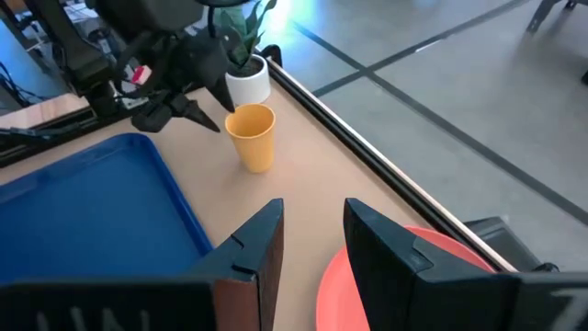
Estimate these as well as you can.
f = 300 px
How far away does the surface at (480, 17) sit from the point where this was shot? Along the camera's viewing axis, the surface at (480, 17) is 256 centimeters out.
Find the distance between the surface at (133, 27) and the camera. The surface at (133, 27) is at a depth of 31 centimeters.
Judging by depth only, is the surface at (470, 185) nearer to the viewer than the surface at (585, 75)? yes
